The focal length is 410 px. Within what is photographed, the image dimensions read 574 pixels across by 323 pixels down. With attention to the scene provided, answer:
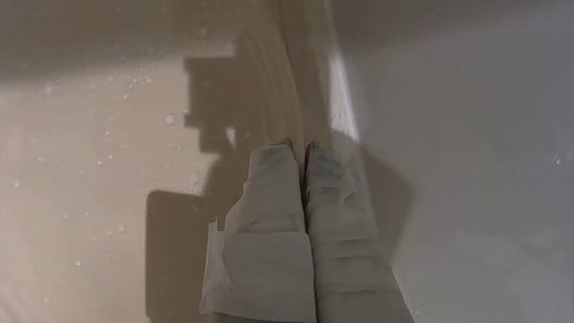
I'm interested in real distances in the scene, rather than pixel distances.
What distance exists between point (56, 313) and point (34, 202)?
0.05 m

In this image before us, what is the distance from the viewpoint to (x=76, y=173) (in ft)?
0.56

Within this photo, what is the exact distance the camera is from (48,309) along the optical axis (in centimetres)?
16.7

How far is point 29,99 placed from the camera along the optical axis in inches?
6.57

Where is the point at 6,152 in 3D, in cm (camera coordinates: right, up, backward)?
(-12.1, 0.4, -16.9)

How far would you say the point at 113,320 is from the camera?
0.17 m

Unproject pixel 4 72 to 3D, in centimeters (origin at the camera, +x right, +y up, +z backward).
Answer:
(-11.8, 3.7, -16.5)

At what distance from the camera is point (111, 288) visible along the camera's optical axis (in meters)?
0.17

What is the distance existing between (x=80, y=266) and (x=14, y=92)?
0.08 meters

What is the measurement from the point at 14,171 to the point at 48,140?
0.068ft

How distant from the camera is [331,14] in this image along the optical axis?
0.797 feet

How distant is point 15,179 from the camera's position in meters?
0.17

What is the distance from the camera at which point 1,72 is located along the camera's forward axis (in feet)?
0.54

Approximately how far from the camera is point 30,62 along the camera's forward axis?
0.539ft

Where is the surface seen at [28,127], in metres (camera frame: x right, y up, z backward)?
(-0.111, 0.015, -0.168)
